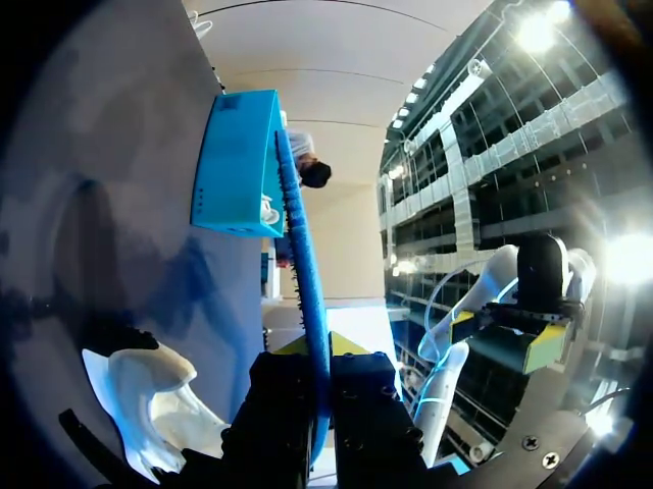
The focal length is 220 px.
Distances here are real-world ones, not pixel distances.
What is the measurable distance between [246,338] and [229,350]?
0.645 ft

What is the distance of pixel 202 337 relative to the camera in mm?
377

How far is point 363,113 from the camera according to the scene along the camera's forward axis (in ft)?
6.388

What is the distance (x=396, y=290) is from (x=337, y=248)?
16.491 feet

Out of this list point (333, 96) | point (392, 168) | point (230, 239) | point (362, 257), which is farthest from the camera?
point (392, 168)

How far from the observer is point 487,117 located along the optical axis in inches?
123.47

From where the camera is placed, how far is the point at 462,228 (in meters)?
4.201

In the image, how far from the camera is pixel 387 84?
1.442m

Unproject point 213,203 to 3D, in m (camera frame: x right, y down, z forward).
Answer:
(-0.201, -0.084, 0.348)

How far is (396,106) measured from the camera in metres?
1.760

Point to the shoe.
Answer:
(142, 392)

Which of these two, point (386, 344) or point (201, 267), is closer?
point (201, 267)

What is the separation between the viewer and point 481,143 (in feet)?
11.519

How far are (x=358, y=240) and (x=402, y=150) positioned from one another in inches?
217.29

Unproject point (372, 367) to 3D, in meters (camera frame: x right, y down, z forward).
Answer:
(0.017, 0.041, 0.065)

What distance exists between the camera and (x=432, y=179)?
5366mm

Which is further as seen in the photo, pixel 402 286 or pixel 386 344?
pixel 402 286

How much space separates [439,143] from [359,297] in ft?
16.963

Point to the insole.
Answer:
(305,285)
